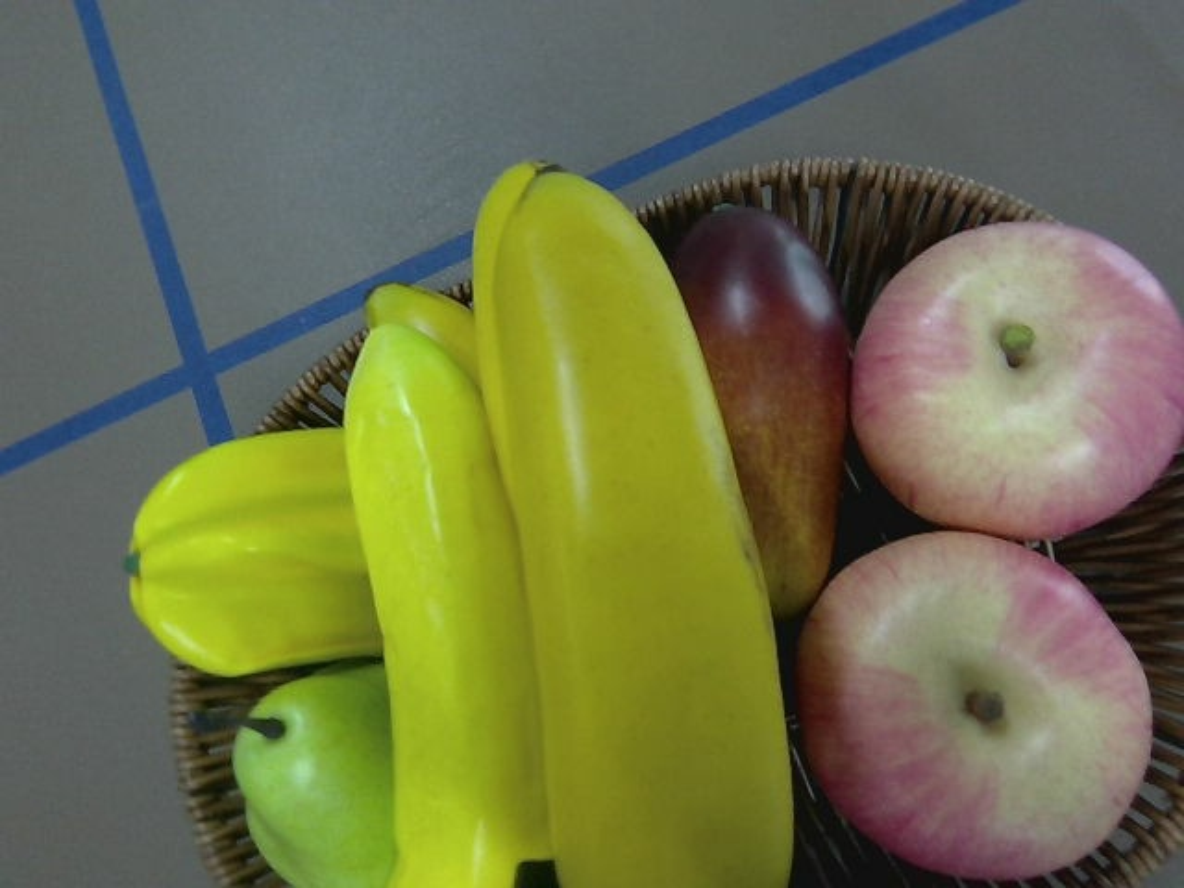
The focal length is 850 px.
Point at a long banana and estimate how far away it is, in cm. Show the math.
Location: (659, 685)
Edges: (520, 546), (745, 511)
Span in the image = √((745 - 520)² + (546 - 511)²) = 228 px
Actual span ≈ 3.9 cm
Depth = focal length · actual span / span in the image = 850 · 3.9 / 228 = 14.5 cm
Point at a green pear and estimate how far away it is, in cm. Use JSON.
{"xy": [315, 777], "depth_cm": 19.7}
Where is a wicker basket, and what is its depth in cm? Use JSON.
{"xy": [870, 213], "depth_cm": 26.8}
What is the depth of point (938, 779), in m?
0.193
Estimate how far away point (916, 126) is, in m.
0.315
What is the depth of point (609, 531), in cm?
13.8
